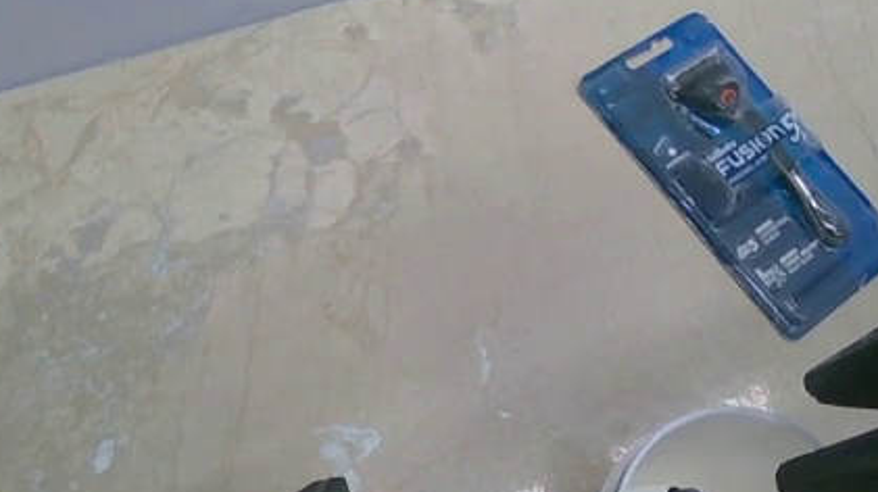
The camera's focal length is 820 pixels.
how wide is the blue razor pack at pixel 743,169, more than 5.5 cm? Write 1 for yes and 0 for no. 1
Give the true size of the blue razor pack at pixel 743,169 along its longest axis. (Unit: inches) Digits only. 7.8
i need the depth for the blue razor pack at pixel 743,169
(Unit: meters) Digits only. 0.451
